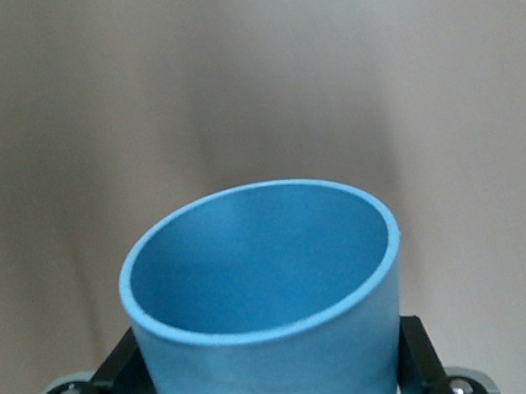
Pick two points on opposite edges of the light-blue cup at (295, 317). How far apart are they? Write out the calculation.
Actual span ≈ 7.1 cm
Edges: (131, 317), (398, 317)
Span in the image = 398 - 131 = 267 px
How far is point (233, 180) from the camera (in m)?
0.261
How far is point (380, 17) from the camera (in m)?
0.266
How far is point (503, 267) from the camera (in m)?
0.240
